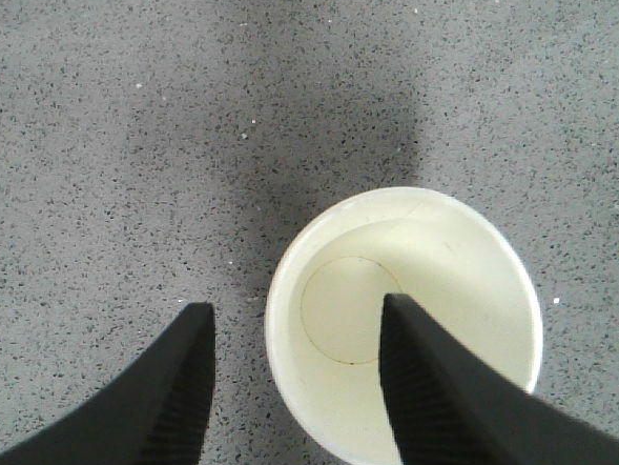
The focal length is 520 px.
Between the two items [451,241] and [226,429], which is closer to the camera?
[451,241]

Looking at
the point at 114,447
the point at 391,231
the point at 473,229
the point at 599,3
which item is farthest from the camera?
the point at 599,3

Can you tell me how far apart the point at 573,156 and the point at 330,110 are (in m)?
0.142

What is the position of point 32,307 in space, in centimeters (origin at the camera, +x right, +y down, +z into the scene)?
(-14.8, 4.0, 28.0)

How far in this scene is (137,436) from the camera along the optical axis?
0.069 meters

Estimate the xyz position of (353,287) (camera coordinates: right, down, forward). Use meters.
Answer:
(0.024, 0.030, 0.286)

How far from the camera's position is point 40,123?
292 mm

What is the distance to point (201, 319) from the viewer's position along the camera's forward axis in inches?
4.12

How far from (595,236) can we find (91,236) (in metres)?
0.279

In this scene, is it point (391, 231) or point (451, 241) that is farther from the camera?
point (391, 231)

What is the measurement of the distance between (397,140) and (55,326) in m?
0.214

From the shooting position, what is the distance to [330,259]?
278mm

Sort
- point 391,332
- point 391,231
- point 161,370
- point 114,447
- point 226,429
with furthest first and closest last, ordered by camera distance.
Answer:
point 226,429 > point 391,231 > point 391,332 > point 161,370 > point 114,447

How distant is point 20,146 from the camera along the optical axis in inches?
11.43

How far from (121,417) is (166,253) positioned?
220mm

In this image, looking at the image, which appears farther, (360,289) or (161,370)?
(360,289)

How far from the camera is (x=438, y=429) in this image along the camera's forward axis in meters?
0.087

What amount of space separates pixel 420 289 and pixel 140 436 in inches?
7.25

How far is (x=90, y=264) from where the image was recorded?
28.4cm

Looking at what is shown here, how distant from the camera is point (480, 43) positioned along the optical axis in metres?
0.310

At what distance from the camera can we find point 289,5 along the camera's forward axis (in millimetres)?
308

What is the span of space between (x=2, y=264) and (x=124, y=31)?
149mm

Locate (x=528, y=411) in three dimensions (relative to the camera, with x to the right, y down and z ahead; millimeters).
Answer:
(31, 25, 77)
